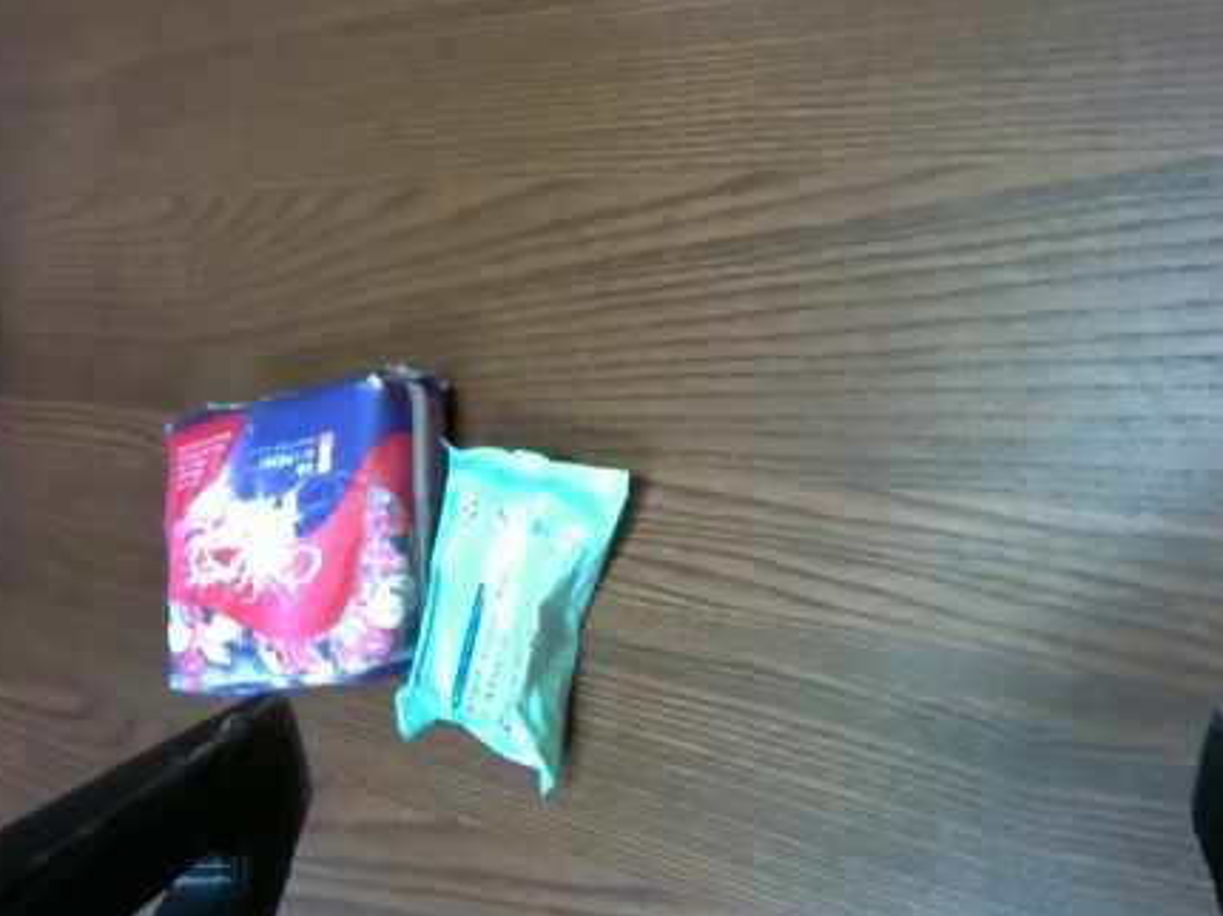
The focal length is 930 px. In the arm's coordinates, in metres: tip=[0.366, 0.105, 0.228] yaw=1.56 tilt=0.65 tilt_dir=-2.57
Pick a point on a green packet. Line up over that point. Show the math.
Green packet: pixel (530, 516)
Going straight down, the gripper lands at: (1020, 581)
Error right in the picture ~ -0.186 m
Error up in the picture ~ 0.021 m
Picture right, in the arm's axes = (cos(yaw), sin(yaw)) = (cos(1.56), sin(1.56)) = (0.011, 1.000)
Picture up, in the arm's axes = (-sin(yaw), cos(yaw)) = (-1.000, 0.011)
Move = error right * picture right + error up * picture up = -0.186 * (0.011, 1.000) + 0.021 * (-1.000, 0.011) = (-0.023, -0.186) m
Goal = tip + move = (0.366, 0.105) + (-0.023, -0.186) = (0.343, -0.081) m
Length of the move = sqrt((-0.023)**2 + (-0.186)**2) = 0.187 m
Lined up before moving (within 0.02 m)? 0.187 >= 0.02, so no
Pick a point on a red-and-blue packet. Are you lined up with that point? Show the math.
Red-and-blue packet: pixel (302, 470)
Going straight down, the gripper lands at: (1020, 581)
Error right in the picture ~ -0.276 m
Error up in the picture ~ 0.039 m
Picture right, in the arm's axes = (cos(yaw), sin(yaw)) = (cos(1.56), sin(1.56)) = (0.011, 1.000)
Picture up, in the arm's axes = (-sin(yaw), cos(yaw)) = (-1.000, 0.011)
Move = error right * picture right + error up * picture up = -0.276 * (0.011, 1.000) + 0.039 * (-1.000, 0.011) = (-0.042, -0.276) m
Goal = tip + move = (0.366, 0.105) + (-0.042, -0.276) = (0.324, -0.171) m
Length of the move = sqrt((-0.042)**2 + (-0.276)**2) = 0.279 m
Lined up (within 0.02 m)? 0.279 >= 0.02, so no
